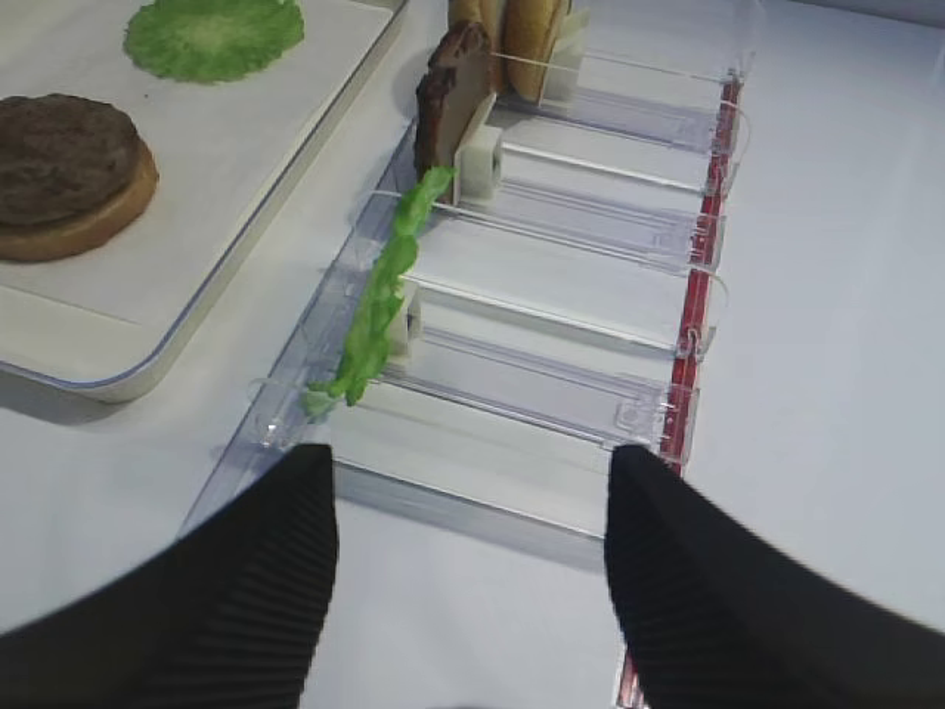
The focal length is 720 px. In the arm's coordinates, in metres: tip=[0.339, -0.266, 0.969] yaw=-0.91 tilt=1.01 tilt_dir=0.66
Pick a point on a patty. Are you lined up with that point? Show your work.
Patty: at (67, 146)
Spot straight below the gripper: (472, 682)
Gap right in the picture ≈ -0.207 m
Gap up in the picture ≈ 0.241 m
Picture right, in the arm's axes = (cos(yaw), sin(yaw)) = (cos(-0.91), sin(-0.91)) = (0.614, -0.790)
Picture up, in the arm's axes = (-sin(yaw), cos(yaw)) = (0.790, 0.614)
Move = gap right × picture right + gap up × picture up = -0.207 × (0.614, -0.790) + 0.241 × (0.790, 0.614) = (0.063, 0.312) m
Target = tip + move = (0.339, -0.266) + (0.063, 0.312) = (0.402, 0.046) m
Length of the move = √(0.063² + 0.312²) = 0.318 m
Lined up (within 0.02 m)? 0.318 ≥ 0.02, so no
